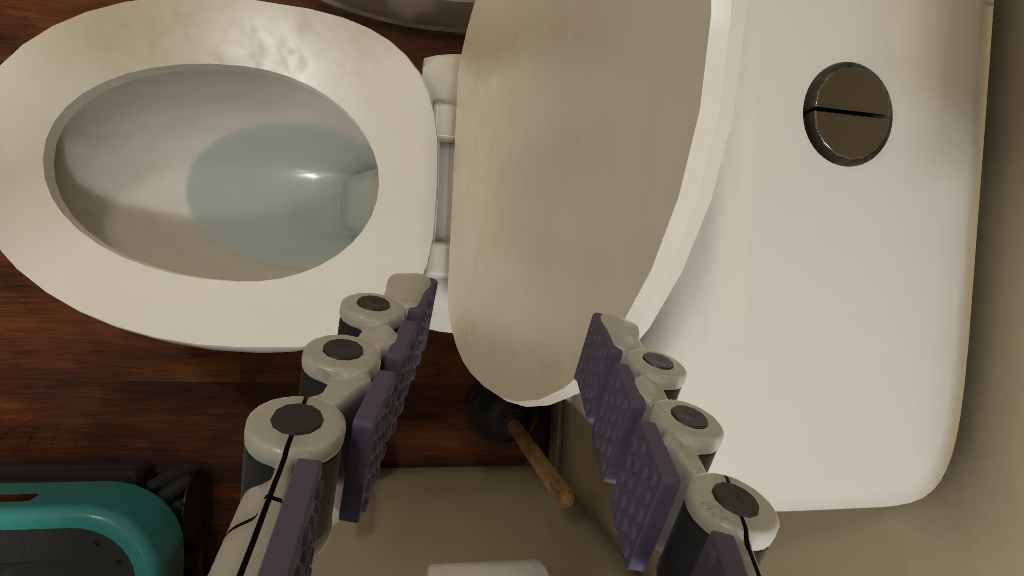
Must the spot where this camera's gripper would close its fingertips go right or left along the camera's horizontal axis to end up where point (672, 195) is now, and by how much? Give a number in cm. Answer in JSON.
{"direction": "right", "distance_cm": 5.6}

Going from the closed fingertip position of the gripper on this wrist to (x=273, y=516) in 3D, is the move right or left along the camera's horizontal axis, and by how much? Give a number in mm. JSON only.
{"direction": "left", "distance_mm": 29}

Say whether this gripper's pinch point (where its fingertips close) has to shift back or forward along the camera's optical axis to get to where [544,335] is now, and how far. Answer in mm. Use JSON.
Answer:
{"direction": "forward", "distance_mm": 158}

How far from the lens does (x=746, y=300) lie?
0.871ft

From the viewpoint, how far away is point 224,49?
0.560 metres

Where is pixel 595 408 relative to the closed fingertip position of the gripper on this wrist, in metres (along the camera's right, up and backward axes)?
(0.023, -0.013, 0.000)

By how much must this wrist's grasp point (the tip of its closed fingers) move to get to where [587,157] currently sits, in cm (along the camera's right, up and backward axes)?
(3.6, 7.9, -11.3)

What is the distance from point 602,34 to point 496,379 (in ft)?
0.761

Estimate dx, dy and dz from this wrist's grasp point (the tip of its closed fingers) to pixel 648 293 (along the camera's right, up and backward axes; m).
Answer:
(0.052, 0.017, -0.062)

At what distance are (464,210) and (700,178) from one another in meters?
0.350

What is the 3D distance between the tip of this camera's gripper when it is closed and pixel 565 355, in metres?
0.132

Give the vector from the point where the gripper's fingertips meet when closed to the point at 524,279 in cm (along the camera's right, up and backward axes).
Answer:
(0.9, 2.4, -19.4)

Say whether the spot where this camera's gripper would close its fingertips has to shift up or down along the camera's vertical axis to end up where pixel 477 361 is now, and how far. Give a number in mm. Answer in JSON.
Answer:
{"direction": "down", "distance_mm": 39}

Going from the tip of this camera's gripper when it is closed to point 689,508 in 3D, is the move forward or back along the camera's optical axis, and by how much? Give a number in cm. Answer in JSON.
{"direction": "back", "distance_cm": 5.4}

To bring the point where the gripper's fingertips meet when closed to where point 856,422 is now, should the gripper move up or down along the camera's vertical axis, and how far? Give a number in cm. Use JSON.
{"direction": "down", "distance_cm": 4.8}

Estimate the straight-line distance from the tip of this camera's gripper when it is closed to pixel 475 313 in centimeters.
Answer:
31.3

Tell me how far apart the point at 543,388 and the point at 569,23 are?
0.626ft

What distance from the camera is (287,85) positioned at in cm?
66.5

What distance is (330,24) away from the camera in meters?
0.579

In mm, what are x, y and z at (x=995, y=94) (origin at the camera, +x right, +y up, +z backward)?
(259, 104, -303)
